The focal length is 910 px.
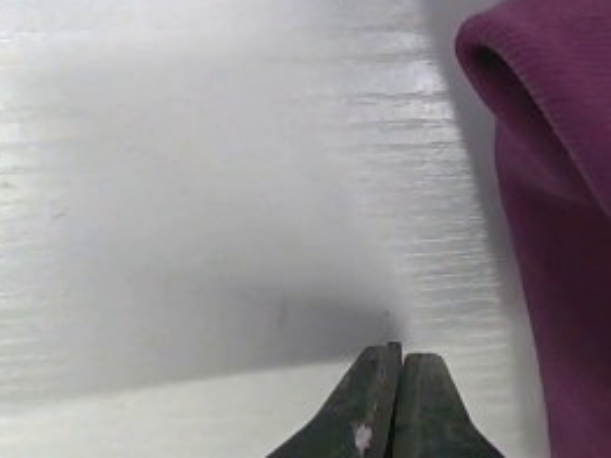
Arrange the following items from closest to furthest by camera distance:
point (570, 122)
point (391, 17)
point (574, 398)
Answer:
1. point (570, 122)
2. point (391, 17)
3. point (574, 398)

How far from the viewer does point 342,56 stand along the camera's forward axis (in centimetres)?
12.9

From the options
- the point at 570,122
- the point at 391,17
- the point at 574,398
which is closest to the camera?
the point at 570,122

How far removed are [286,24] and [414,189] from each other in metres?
0.033

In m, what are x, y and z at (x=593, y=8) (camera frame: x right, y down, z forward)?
(0.031, -0.024, 0.095)

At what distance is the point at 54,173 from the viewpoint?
13.2 centimetres

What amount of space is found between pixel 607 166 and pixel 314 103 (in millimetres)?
51

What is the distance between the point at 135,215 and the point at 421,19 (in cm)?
5.0

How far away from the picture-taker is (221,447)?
16.1 cm

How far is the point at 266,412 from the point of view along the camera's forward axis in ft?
0.521

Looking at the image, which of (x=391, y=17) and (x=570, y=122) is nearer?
(x=570, y=122)

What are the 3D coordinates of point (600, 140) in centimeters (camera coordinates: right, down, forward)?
(3.1, -0.9, 9.2)

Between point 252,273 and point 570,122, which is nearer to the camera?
point 570,122

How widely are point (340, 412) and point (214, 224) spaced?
40 millimetres

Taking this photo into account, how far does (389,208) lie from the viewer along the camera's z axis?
0.142 metres

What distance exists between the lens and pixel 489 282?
152mm

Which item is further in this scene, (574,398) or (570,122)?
(574,398)

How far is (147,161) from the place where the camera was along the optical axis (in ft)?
0.437

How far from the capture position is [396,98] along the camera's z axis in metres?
0.133

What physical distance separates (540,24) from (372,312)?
0.225ft

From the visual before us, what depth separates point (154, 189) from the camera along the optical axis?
13.5 centimetres

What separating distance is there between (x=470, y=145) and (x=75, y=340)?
0.068m

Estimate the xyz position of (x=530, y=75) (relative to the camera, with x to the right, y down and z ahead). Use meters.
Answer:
(0.024, -0.016, 0.094)
